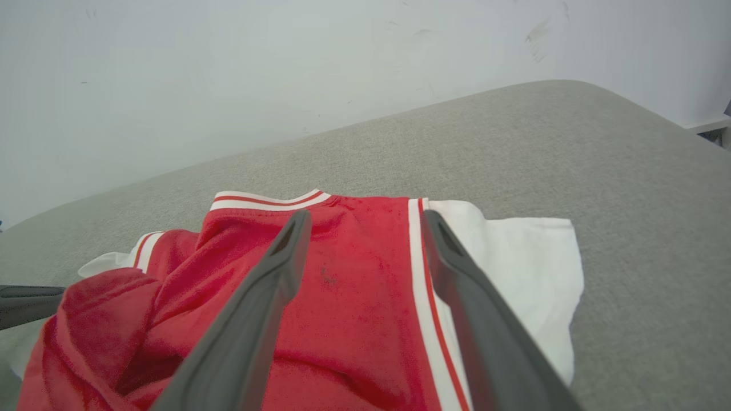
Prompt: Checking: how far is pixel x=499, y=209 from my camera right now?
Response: Roughly 22.3cm.

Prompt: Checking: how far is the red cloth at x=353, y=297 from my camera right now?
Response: Roughly 16.4cm.

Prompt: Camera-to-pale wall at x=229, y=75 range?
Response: Roughly 52.3cm.

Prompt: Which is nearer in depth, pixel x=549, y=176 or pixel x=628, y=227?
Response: Pixel x=628, y=227.

